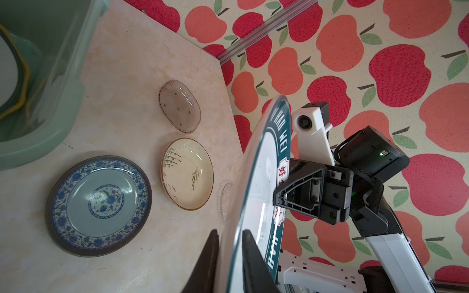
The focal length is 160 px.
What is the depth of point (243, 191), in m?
0.08
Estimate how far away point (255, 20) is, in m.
0.68
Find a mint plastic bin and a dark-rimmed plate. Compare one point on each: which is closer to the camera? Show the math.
Mint plastic bin: at (51, 27), depth ~ 23.7 cm
Dark-rimmed plate: at (98, 205), depth ~ 27.8 cm
Comparison: 23.7 < 27.8
Closer: mint plastic bin
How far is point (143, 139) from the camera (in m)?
0.38
